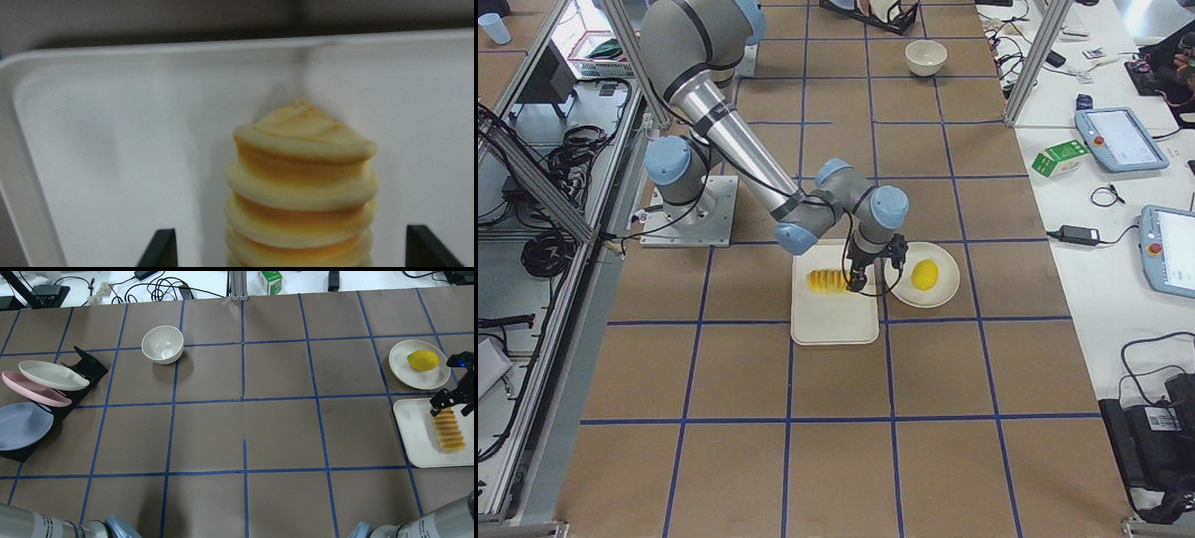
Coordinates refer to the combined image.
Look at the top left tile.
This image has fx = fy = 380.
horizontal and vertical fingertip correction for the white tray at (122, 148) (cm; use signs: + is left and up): [+8, +3]
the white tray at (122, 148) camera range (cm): 18
